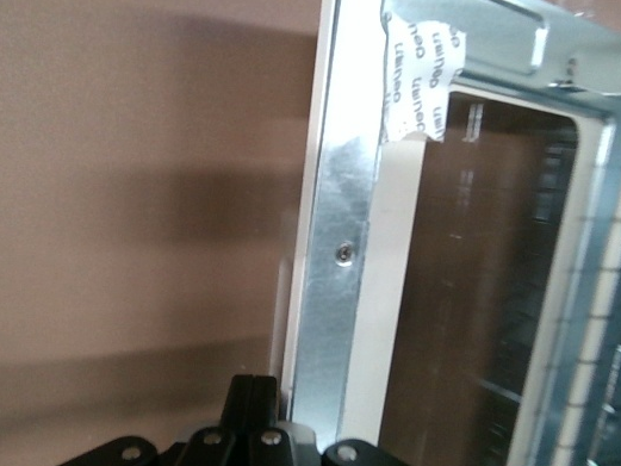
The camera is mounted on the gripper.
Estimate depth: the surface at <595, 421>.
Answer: Roughly 22.9 centimeters from the viewpoint.
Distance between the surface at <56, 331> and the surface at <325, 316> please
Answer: Best guess: 11.1 centimeters.
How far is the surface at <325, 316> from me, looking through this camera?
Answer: Roughly 13.3 centimeters.
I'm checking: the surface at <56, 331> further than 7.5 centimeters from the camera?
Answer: Yes.
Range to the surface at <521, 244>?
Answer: Roughly 23.8 centimeters from the viewpoint.
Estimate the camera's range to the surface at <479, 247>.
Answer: About 23.8 centimeters from the camera.
